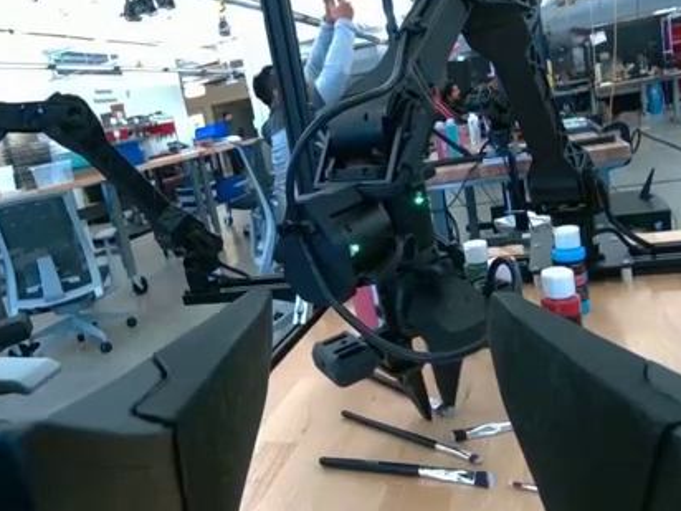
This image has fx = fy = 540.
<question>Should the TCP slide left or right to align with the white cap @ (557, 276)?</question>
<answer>Right, judging by the image.</answer>
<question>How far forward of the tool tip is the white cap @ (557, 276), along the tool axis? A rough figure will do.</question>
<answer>I'd say 0.33 m.</answer>
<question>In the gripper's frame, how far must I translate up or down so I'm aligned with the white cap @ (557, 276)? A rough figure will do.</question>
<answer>The gripper should go 0.15 m down.</answer>
